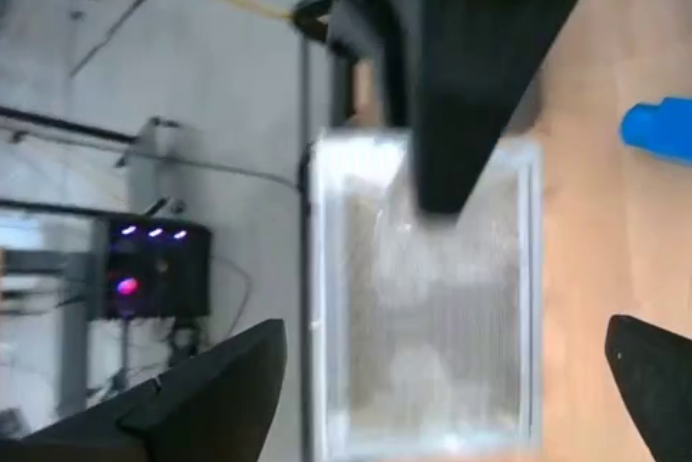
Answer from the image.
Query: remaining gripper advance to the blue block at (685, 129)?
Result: It's 0.170 m.
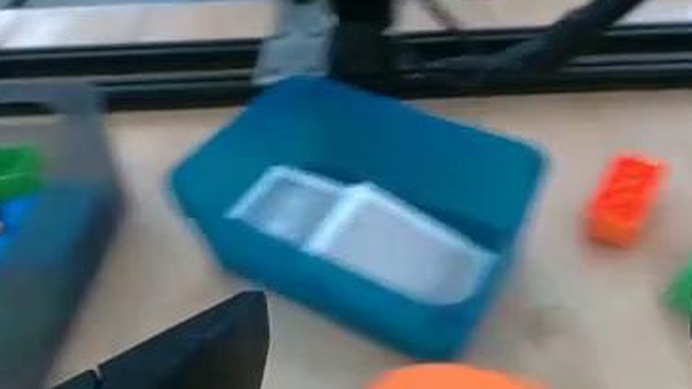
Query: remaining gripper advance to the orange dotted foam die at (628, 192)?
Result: It's 0.268 m.
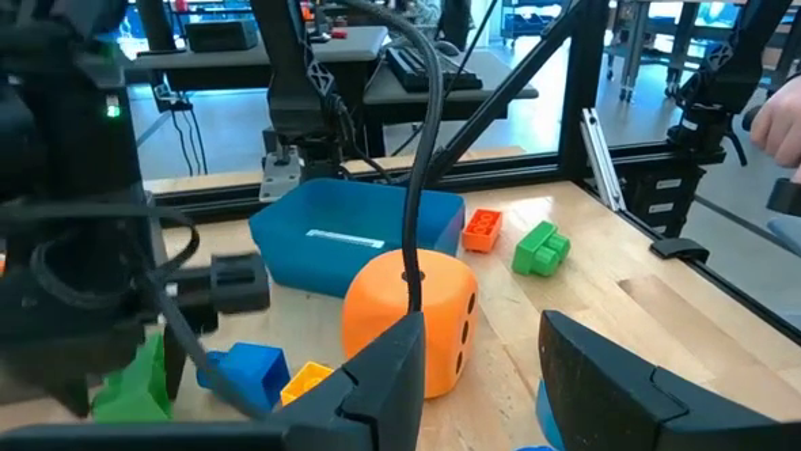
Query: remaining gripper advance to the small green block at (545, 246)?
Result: It's 0.324 m.
